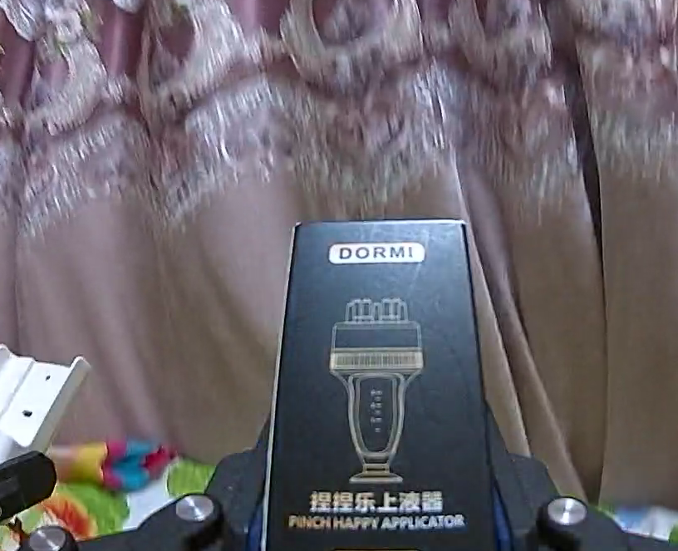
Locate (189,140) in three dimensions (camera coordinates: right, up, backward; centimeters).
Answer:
(-20.8, 18.4, -66.7)

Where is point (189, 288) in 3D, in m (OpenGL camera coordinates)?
(-0.209, -0.018, -0.694)

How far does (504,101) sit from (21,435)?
574mm

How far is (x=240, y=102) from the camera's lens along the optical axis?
668 millimetres

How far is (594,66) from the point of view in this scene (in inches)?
18.96

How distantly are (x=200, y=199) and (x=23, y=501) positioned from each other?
571 millimetres

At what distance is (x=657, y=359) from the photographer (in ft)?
1.629

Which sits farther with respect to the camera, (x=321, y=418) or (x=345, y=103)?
(x=345, y=103)

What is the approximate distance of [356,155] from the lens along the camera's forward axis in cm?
60.6

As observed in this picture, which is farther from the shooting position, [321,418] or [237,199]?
[237,199]

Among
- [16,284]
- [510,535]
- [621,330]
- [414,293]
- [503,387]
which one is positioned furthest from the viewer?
[16,284]

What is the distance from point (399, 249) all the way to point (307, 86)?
587 mm

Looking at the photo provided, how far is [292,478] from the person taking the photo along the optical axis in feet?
0.279

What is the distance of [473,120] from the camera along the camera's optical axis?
611 mm

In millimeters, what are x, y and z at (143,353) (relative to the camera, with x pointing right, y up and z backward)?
(-318, -124, -778)

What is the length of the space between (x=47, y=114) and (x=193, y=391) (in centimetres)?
50.6

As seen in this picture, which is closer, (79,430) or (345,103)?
(345,103)

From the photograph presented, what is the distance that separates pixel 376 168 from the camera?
1.961ft

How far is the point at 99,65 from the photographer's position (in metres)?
0.756

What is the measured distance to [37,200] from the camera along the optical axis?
70.8 cm

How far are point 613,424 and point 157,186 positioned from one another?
27.19 inches

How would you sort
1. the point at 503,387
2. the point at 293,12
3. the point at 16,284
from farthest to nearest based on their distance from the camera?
the point at 16,284
the point at 293,12
the point at 503,387

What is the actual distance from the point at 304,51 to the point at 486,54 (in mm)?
238
